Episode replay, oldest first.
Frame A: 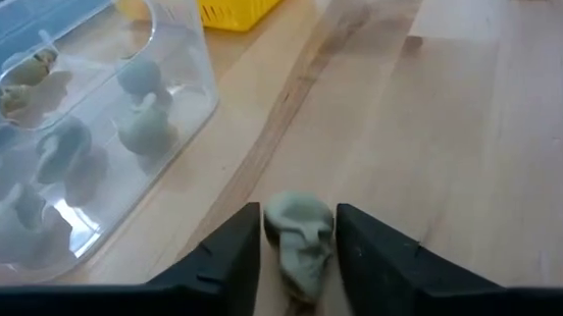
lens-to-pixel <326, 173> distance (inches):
5.1
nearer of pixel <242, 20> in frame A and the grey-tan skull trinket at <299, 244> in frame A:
grey-tan skull trinket at <299, 244> in frame A
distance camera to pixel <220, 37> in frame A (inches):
8.6
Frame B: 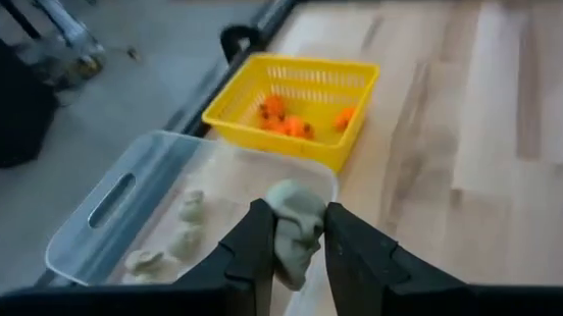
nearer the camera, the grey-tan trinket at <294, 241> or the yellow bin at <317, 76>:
grey-tan trinket
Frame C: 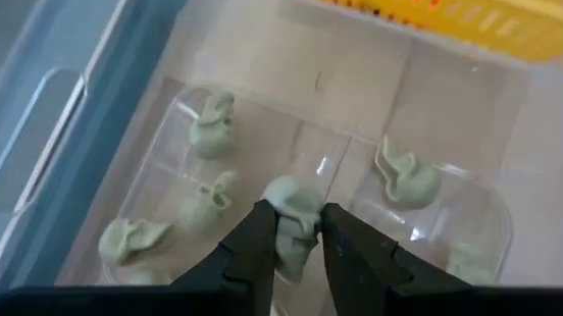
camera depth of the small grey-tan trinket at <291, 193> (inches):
4.3
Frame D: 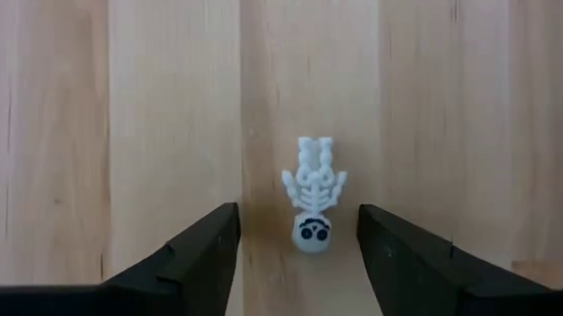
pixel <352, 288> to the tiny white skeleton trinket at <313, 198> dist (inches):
1.4
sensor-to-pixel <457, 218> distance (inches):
4.4
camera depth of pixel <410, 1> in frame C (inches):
5.2
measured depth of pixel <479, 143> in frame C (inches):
6.2
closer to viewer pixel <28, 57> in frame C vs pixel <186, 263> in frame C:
pixel <186, 263> in frame C
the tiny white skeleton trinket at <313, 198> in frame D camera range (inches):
3.9
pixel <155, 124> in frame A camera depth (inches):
5.3
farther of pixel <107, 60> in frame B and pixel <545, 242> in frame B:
pixel <107, 60> in frame B
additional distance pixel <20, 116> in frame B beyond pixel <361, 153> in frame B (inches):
64.1
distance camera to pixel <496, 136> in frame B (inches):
12.1
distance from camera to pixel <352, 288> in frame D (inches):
4.3
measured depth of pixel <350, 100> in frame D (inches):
4.3
